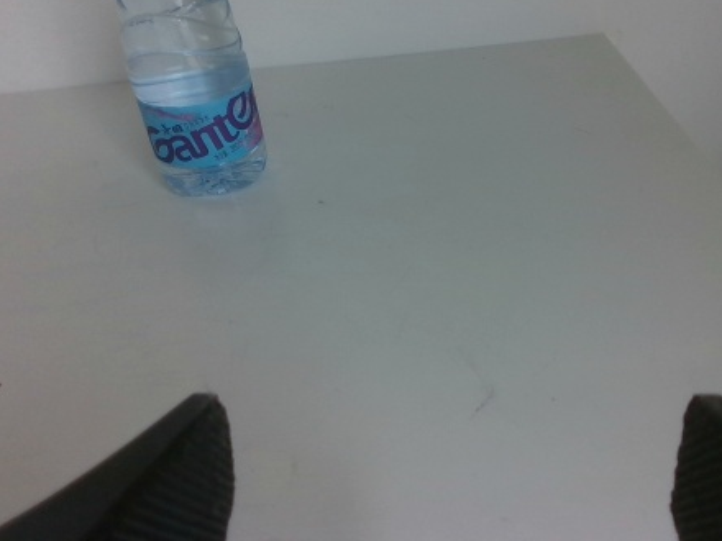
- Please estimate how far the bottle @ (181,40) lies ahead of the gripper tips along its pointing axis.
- 32 centimetres.
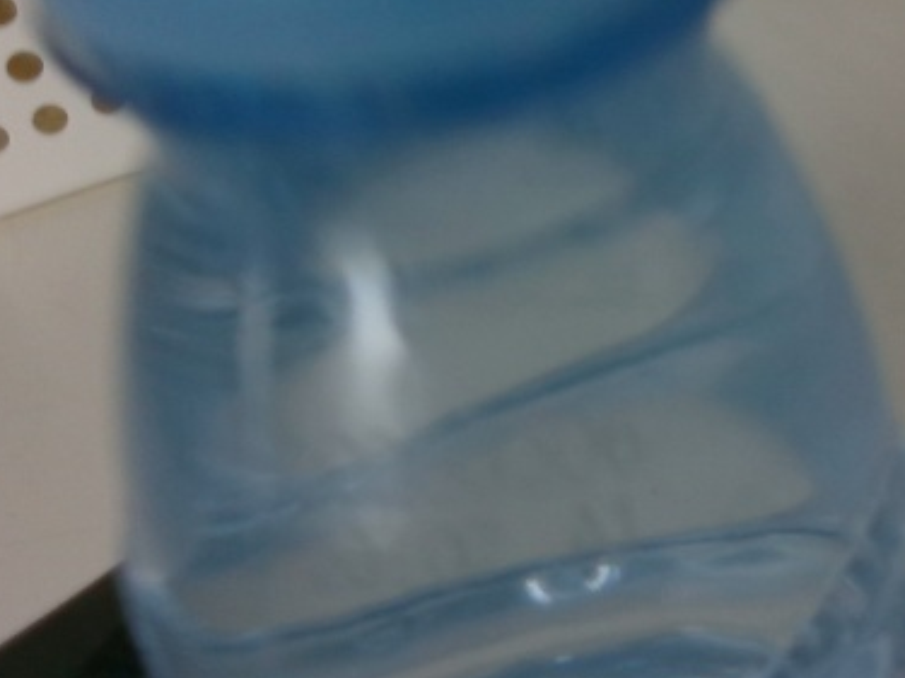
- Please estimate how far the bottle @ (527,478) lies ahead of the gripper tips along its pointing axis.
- 9 centimetres.
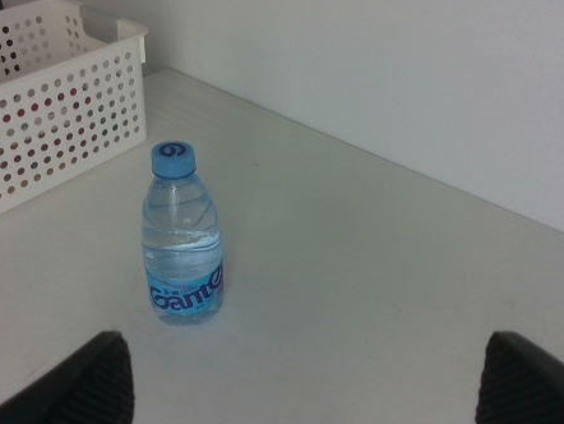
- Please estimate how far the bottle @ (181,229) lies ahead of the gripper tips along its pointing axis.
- 30 centimetres.
